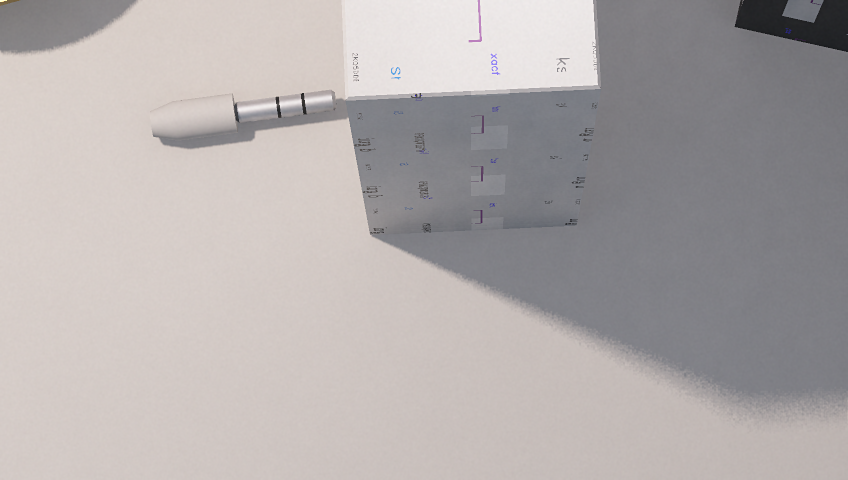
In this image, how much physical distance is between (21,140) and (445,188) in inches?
5.66

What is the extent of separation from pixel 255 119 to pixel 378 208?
0.195 feet

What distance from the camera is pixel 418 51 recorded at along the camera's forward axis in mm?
684

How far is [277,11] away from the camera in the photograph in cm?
86.0

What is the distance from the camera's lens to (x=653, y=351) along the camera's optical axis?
0.838 metres

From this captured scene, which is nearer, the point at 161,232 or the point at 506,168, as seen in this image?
the point at 506,168

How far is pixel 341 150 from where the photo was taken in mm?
851

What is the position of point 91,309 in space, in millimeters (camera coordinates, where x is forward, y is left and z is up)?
(843, 98, -20)

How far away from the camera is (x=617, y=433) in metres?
0.833

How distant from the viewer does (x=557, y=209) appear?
2.691ft

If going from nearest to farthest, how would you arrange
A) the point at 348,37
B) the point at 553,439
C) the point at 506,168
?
the point at 348,37 < the point at 506,168 < the point at 553,439

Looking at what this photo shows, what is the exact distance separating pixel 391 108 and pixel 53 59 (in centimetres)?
19.6

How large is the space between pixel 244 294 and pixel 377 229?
0.044 metres

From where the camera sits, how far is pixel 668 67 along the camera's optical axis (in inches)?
33.63

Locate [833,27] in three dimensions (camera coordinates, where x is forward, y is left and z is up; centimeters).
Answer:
(83.2, -11.9, 6.2)

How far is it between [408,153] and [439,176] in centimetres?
3.0

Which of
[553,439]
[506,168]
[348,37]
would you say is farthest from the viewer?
[553,439]

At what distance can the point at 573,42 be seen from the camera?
26.93 inches

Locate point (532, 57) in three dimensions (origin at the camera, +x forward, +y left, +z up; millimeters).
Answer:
(683, -26, 44)

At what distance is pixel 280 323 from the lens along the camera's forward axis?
2.760 ft

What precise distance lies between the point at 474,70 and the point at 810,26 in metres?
0.185

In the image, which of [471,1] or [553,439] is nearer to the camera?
[471,1]

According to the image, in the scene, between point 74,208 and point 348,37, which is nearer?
point 348,37
